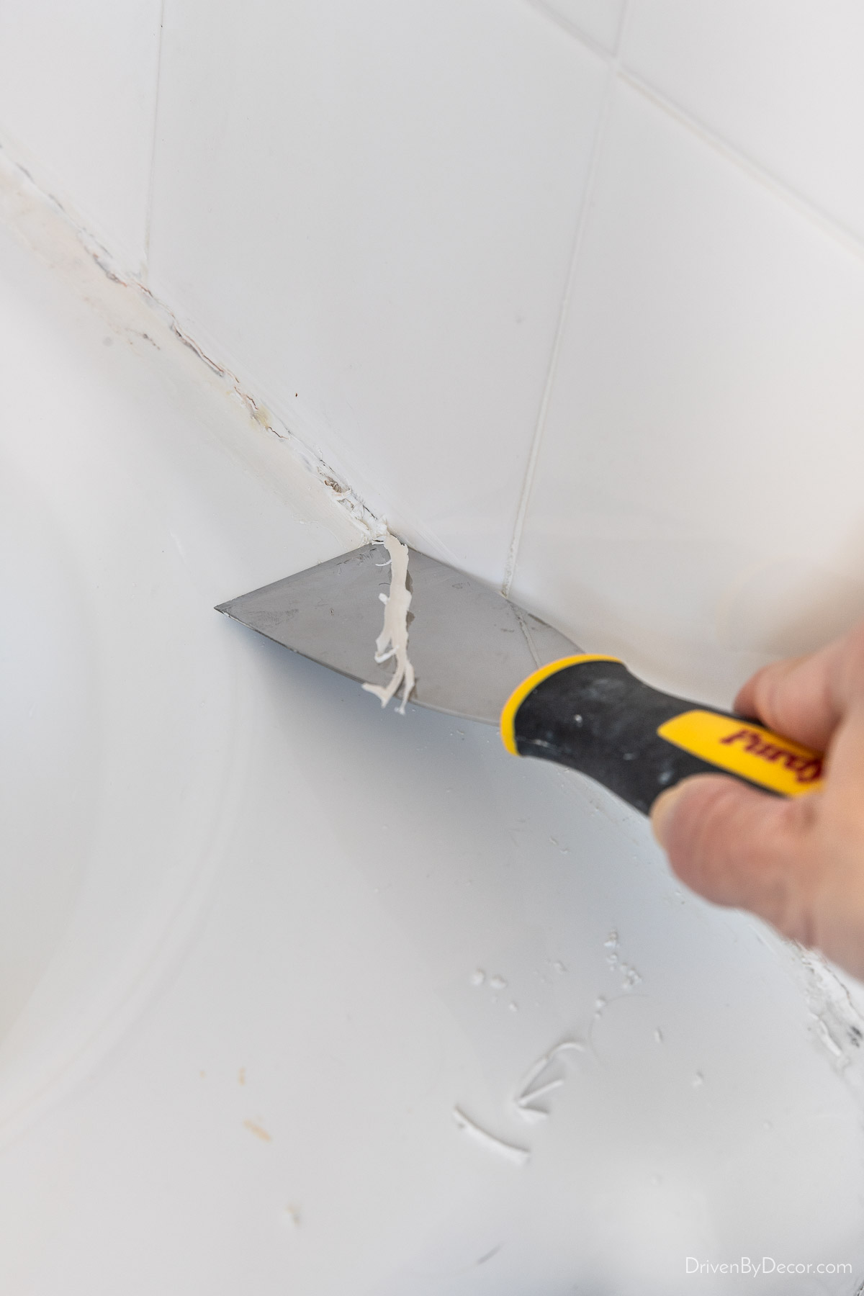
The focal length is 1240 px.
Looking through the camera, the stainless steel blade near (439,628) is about 0.313 m away.
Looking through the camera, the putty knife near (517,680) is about 0.292 m away.
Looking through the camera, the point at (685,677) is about 0.295 m away.
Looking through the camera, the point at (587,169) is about 0.264 m away.
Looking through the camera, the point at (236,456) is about 0.357 m away.
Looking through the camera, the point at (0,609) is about 0.360 m away.
